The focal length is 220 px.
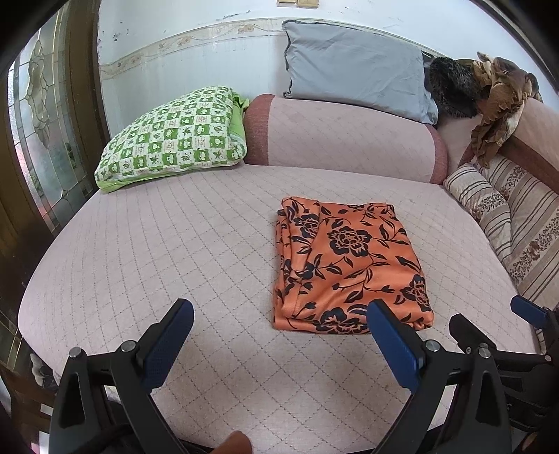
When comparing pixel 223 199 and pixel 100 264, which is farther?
pixel 223 199

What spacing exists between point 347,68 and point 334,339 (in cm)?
87.4

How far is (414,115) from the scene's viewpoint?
2.073 ft

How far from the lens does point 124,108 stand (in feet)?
2.757

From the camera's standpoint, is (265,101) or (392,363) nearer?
(392,363)

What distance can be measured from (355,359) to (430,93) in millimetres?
1070

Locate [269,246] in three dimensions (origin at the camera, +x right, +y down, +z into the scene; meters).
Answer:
(-0.017, 0.009, 0.343)

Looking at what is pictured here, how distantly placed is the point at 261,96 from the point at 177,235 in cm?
72.0

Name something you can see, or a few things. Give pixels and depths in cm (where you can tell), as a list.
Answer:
- grey pillow (356, 66): 58.4 cm
- green checked pillow (175, 140): 52.2 cm
- pink quilted seat (182, 244): 33.3 cm
- pink bolster (342, 136): 63.0 cm
- glass door (38, 140)

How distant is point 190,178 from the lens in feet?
1.799

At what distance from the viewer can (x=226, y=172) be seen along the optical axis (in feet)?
1.930

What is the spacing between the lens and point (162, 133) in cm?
51.1

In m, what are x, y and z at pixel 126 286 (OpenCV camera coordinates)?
(-0.228, 0.068, 0.256)

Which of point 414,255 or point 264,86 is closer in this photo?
point 414,255

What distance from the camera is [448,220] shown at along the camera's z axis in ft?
1.449

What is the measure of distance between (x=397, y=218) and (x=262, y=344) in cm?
39.3

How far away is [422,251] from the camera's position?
34.3 cm

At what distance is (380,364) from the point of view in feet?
0.618
